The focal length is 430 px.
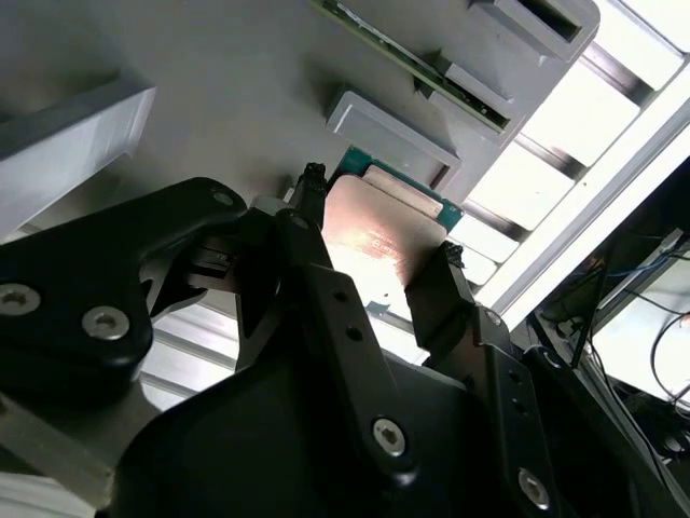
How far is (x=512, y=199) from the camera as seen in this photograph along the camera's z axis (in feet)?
0.687

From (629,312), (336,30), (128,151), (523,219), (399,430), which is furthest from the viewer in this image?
(629,312)

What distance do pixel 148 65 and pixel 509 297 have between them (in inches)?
8.34

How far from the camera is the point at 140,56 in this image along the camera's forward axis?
0.169m

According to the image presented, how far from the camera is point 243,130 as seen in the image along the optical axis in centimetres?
18.4

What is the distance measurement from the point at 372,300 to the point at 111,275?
10.0 centimetres

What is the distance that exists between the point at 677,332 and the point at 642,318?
135 mm

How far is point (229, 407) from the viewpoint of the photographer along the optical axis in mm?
63

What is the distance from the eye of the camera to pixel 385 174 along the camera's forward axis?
0.133 metres

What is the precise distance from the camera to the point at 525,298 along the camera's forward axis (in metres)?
0.242

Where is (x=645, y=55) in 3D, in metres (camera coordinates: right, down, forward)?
(0.125, -0.083, 0.175)

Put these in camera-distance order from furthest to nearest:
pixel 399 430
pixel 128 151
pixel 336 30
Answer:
1. pixel 128 151
2. pixel 336 30
3. pixel 399 430

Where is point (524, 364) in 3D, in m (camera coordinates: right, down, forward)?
(0.046, 0.027, 0.109)

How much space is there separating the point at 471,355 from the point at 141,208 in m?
0.082

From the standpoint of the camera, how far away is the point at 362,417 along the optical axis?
6.3 cm

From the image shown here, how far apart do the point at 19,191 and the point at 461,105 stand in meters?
0.141

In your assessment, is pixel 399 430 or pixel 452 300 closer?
pixel 399 430

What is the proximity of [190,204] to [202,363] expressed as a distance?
0.640 ft

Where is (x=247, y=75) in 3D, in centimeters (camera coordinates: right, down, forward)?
(-3.9, -7.4, 17.2)

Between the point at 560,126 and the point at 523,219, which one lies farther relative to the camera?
the point at 523,219

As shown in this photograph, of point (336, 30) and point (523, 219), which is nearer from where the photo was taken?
point (336, 30)

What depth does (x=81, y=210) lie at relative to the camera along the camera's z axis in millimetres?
205

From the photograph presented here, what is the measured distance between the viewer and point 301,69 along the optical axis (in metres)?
0.171
